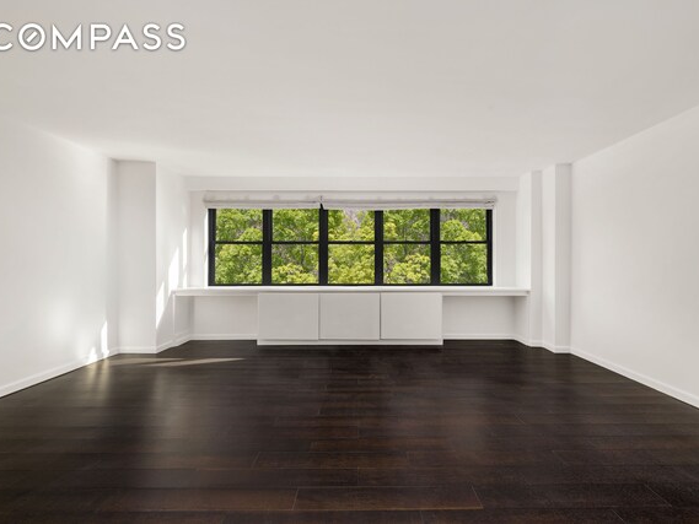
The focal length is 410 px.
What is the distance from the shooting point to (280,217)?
6.32 m

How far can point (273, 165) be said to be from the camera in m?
5.14

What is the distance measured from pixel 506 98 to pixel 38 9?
290cm

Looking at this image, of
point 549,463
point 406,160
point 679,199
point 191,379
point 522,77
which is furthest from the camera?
point 406,160

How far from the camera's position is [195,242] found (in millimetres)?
6187

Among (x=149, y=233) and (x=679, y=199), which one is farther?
(x=149, y=233)

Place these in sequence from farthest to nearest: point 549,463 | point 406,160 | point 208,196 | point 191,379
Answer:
point 208,196 > point 406,160 > point 191,379 > point 549,463

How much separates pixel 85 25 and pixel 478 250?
5410 millimetres

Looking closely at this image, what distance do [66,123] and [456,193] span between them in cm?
472

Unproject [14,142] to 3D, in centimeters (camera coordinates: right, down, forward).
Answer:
(-290, -103, 363)

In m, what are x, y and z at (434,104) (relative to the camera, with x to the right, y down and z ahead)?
(0.66, -1.22, 3.20)

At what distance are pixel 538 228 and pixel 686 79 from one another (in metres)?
2.90

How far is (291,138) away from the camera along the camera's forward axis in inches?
160

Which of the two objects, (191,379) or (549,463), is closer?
(549,463)

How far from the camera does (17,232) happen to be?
12.1 feet

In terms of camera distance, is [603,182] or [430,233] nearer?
[603,182]

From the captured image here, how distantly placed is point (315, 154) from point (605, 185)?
3.18 metres

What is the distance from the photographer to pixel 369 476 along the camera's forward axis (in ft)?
7.08

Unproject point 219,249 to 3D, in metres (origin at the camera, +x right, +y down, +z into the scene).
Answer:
(-1.98, -0.19, 6.32)

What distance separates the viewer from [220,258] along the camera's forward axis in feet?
20.7

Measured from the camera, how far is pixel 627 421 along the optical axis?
2.88 m

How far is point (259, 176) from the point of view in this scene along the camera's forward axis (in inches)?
228

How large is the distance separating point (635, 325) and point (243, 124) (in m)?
4.15
